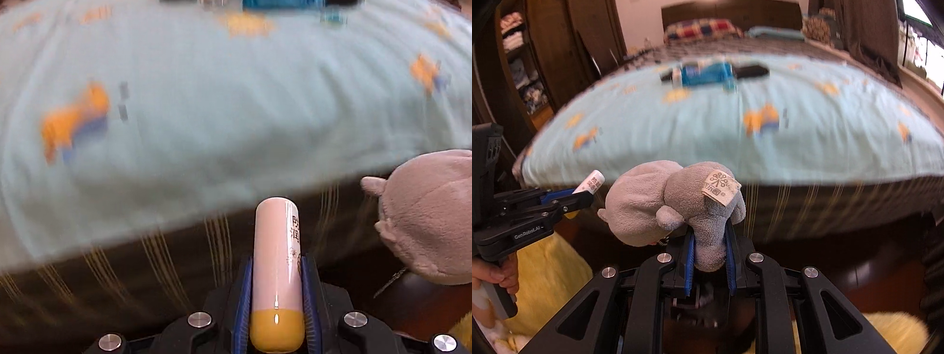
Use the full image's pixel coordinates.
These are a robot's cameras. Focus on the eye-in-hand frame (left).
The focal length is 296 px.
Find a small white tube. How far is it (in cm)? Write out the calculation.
Location: (277, 255)
Edge pixels: (252, 276), (300, 274)
Apparent size = √((300 - 252)² + (276 - 274)²) = 48 px
True size ≈ 1.7 cm
Depth = focal length × true size / apparent size = 296 × 1.7 / 48 = 10.5 cm
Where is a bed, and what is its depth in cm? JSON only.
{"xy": [230, 83], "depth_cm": 18.5}
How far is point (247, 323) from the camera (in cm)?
8.6
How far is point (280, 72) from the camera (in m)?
0.199
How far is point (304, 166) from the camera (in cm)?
18.5
